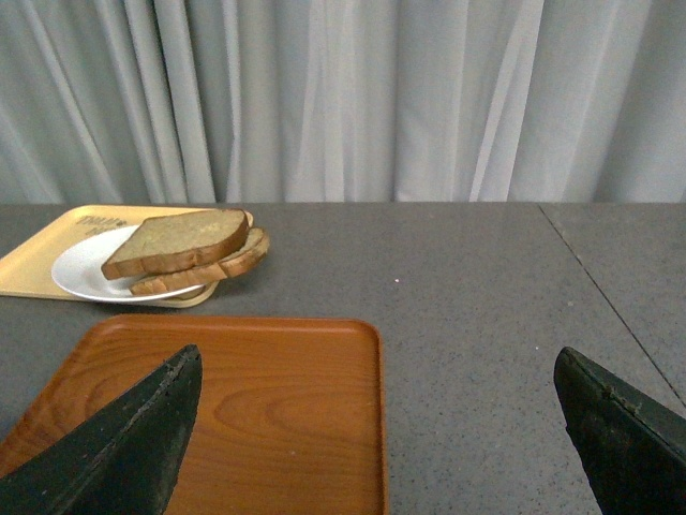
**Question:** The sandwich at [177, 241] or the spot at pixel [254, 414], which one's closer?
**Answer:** the spot at pixel [254, 414]

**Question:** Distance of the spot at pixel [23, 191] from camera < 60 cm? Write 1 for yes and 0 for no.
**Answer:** 0

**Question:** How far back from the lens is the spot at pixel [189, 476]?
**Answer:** roughly 31.7 cm

